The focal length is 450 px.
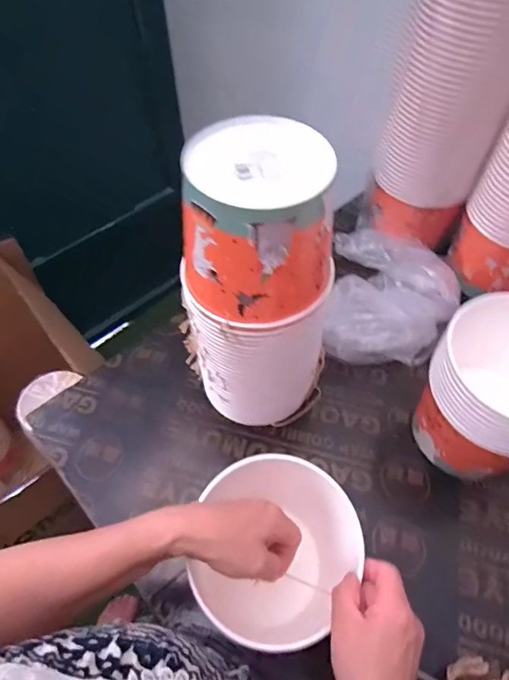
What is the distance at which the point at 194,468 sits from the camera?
0.600m

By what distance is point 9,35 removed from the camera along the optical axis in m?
1.082

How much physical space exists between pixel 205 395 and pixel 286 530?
0.291 m

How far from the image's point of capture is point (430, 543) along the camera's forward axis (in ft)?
1.761

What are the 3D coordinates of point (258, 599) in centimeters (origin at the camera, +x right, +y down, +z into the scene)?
(0.5, 29.8, 51.1)

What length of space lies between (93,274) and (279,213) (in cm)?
135.9

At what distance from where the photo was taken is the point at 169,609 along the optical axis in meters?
0.503

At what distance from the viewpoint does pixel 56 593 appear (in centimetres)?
33.7

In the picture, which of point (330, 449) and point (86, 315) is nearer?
point (330, 449)

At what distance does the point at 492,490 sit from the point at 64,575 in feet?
1.652

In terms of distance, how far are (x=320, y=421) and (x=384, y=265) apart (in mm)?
296

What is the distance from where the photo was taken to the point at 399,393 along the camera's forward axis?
0.659 meters

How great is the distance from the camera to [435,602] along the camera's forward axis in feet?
1.636

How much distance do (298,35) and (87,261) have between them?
3.246 feet

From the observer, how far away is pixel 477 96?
0.562 m

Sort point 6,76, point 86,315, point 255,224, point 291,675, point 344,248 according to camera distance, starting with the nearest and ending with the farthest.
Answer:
point 255,224 < point 291,675 < point 344,248 < point 6,76 < point 86,315

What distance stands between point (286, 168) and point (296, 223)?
2.10 inches

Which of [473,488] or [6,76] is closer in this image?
[473,488]

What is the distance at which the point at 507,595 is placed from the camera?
19.93 inches

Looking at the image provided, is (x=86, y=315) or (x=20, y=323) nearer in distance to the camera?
(x=20, y=323)

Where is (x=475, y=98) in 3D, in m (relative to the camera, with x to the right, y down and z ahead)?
(0.280, -0.305, 0.563)

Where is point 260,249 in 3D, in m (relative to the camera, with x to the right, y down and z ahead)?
(0.005, -0.076, 0.372)

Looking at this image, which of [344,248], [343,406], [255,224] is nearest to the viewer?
[255,224]
